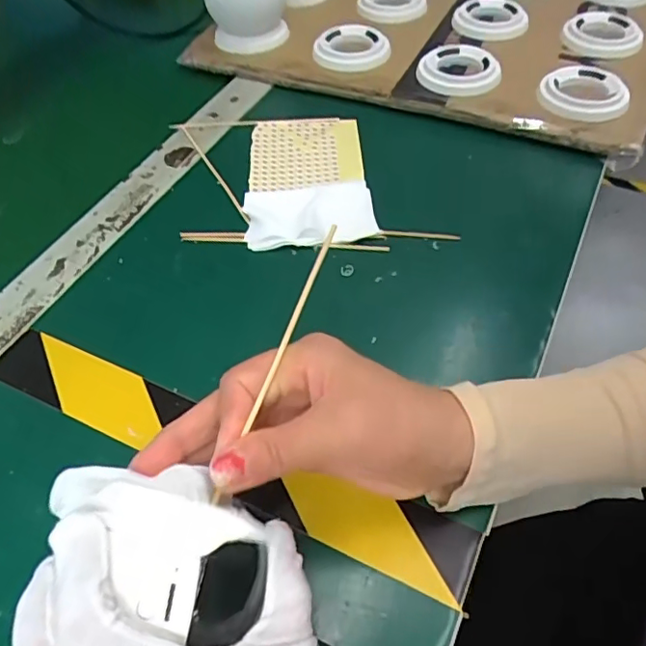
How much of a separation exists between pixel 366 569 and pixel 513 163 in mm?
349

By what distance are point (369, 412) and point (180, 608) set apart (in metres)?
0.095

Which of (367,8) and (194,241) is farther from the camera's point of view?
(367,8)

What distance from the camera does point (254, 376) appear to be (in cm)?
23.9

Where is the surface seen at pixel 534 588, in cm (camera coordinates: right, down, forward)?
(16.0, 20.1, 43.8)

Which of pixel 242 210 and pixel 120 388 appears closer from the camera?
pixel 120 388

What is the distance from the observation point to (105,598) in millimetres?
186

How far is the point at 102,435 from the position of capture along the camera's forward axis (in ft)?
1.057

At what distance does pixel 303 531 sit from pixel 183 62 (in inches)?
19.68

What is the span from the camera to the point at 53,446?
12.56 inches

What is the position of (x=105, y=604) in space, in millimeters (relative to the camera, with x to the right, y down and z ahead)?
(-69, 89, 184)

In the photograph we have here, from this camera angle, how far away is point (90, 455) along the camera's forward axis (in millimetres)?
316

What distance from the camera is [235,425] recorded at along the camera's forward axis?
229mm

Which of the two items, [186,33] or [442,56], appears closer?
[442,56]

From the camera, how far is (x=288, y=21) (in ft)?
1.996

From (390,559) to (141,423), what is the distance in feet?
0.503

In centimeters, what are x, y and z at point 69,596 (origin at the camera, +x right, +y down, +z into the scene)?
(-8.0, 8.6, 18.3)

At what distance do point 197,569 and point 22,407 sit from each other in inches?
7.55

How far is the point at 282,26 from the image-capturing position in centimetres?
60.2

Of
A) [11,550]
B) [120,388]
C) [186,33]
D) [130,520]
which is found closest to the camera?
[130,520]

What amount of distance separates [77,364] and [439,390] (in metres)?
0.221

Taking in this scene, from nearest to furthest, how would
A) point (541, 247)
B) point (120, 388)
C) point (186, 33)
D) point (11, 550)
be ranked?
point (11, 550) → point (120, 388) → point (541, 247) → point (186, 33)

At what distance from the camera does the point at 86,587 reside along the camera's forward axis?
0.185 m
